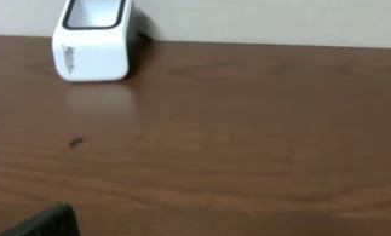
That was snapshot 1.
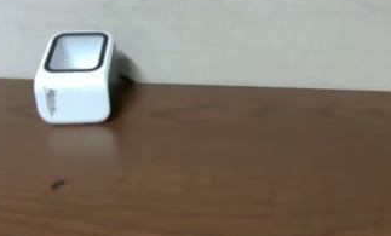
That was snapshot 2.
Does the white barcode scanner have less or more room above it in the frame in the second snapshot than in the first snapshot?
More.
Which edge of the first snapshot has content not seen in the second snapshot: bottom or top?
Bottom.
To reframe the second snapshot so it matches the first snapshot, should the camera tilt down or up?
Down.
